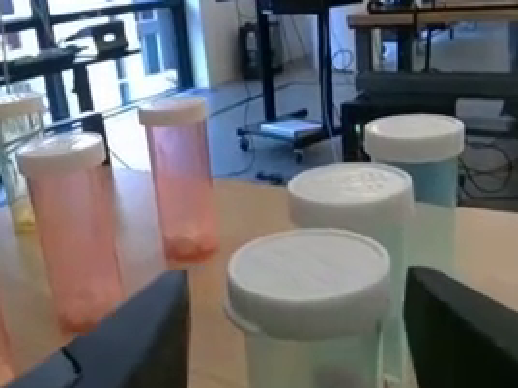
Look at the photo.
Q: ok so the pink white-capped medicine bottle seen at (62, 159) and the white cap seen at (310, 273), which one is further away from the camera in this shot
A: pink white-capped medicine bottle
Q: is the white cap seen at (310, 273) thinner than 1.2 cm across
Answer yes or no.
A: no
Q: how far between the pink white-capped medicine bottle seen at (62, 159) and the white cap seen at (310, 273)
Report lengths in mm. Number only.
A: 106
